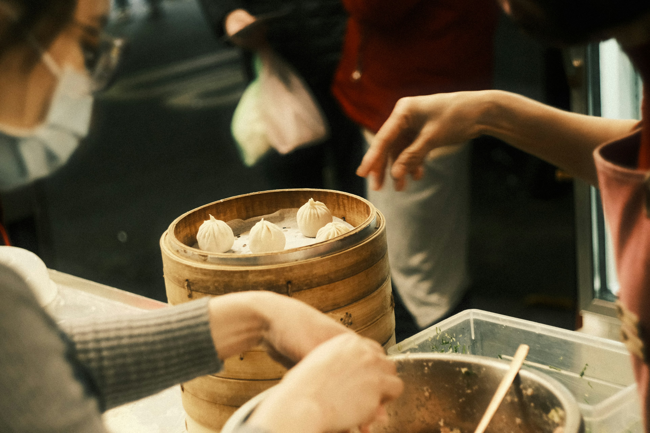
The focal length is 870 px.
How far into the scene is the plastic bag @ column 276, row 112, counting from the camera (m)? Digits only.
=> 1.74
How far into the scene is the steamed dumpling @ column 312, row 217, counting from the camera (m)? Digits only.
=> 1.17
How far into the scene is the surface at column 583, row 223, counting from the camera (m)? Digits only.
=> 1.95
How far into the scene is the surface at column 20, row 213, counting from the camera (m)? Digits only.
=> 2.26
How far into the scene is the surface at column 410, row 132, counting from the camera (m)? Digits only.
=> 1.17
How far into the scene is the surface at column 432, row 241, counting from the camera (m)? Digits only.
=> 1.82
